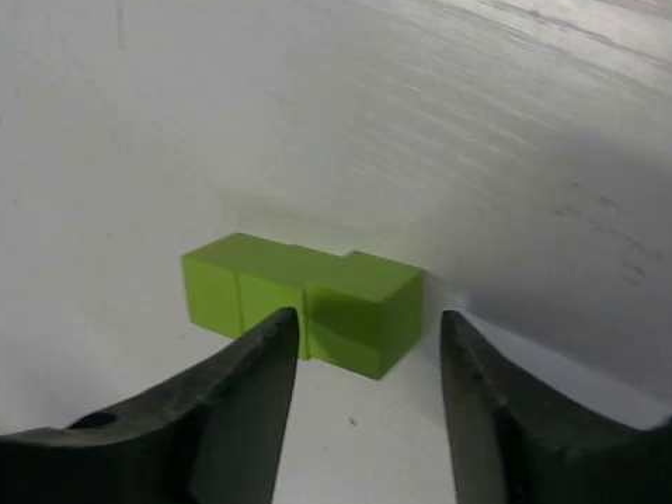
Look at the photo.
Camera distance of the surface at (17,108)?
Answer: The scene depth at the surface at (17,108) is 257 millimeters.
How far off is the surface at (570,186) from the surface at (65,128)?
Answer: Between the surface at (65,128) and the surface at (570,186), the distance is 206 millimeters.
Depth to the surface at (65,128), please.
Answer: Looking through the camera, the surface at (65,128) is about 240 millimeters away.
What's the 3D distance the surface at (17,108) to the surface at (355,69)?
Answer: The direct distance between the surface at (17,108) and the surface at (355,69) works out to 183 millimeters.
Check whether the distance from the camera to the surface at (354,313) exceeds 80 millimeters.
Answer: Yes
From the viewpoint of this shot, is the surface at (643,287) under 300 millimeters away?
Answer: Yes
Compute the depth of the surface at (355,69) in camera coordinates.
Answer: Measured from the camera, the surface at (355,69) is 149 millimeters away.
